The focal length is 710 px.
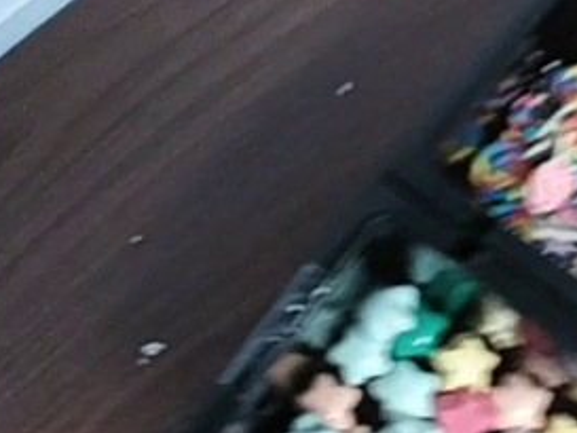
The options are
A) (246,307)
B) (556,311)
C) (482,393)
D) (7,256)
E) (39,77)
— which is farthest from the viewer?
(39,77)

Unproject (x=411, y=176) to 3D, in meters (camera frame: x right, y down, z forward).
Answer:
(0.036, -0.012, 0.210)

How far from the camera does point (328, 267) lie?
20.6 centimetres

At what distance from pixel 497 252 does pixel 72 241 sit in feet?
0.621

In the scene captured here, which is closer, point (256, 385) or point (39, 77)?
point (256, 385)

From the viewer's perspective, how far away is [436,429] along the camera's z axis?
0.811ft

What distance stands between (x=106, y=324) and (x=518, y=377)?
0.169 metres

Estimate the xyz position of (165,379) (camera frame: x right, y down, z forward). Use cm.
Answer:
(-5.1, 6.5, 28.2)

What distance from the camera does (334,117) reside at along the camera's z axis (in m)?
0.307

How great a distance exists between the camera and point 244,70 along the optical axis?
1.051 ft

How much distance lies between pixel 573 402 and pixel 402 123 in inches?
5.36

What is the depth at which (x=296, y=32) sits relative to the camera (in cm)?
32.3

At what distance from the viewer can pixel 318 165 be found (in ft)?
0.987

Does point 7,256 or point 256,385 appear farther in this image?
point 7,256

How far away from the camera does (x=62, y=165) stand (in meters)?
0.319

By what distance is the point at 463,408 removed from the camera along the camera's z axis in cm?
24.6

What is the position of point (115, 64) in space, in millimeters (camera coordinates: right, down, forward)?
(-84, -73, 332)

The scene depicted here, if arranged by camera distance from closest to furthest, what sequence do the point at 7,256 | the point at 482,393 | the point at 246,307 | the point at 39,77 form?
the point at 482,393
the point at 246,307
the point at 7,256
the point at 39,77

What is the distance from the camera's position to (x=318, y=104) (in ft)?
1.017

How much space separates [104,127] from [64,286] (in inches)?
2.93

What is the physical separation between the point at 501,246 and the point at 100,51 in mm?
224

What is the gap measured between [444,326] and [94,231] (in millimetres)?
156
